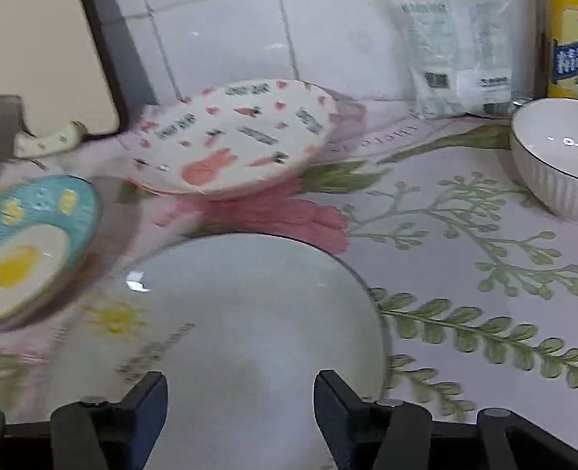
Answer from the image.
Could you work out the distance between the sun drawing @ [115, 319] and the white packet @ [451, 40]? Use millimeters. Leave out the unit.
355

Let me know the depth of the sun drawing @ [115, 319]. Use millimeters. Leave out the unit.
290

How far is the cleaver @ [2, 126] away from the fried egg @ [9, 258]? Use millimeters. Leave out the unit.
256

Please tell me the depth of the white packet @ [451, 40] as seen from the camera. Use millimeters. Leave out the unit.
396

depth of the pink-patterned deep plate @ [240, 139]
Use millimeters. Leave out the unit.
469

